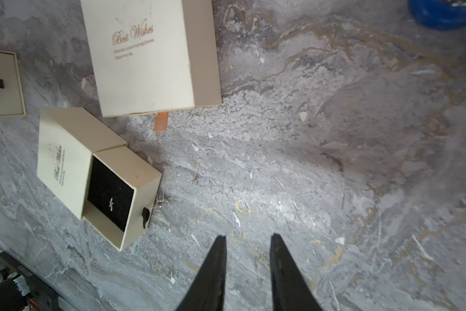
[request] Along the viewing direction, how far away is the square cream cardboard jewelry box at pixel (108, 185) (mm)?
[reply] 197 mm.
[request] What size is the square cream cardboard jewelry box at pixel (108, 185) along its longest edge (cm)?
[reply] 14.8 cm.
